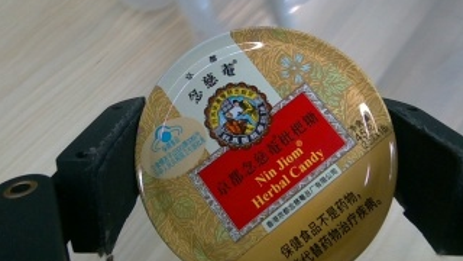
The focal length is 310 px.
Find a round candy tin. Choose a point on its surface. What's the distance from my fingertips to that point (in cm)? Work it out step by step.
Where the fingertips would meet: pixel (260, 114), depth ≈ 11.2 cm
Round candy tin: pixel (266, 145), depth ≈ 7.9 cm
Forward = object depth - fingertip depth = 7.9 - 11.2 = -3.3 cm
Right of the fingertips ≈ -0.1 cm
Down from the fingertips ≈ 0.6 cm
Total distance = sqrt(forward^2 + right^2 + down^2) = sqrt((-3.3)^2 + (-0.1)^2 + 0.6^2) = 3.4 cm
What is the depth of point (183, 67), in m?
0.084
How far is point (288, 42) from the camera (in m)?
0.083
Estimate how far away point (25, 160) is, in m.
0.239
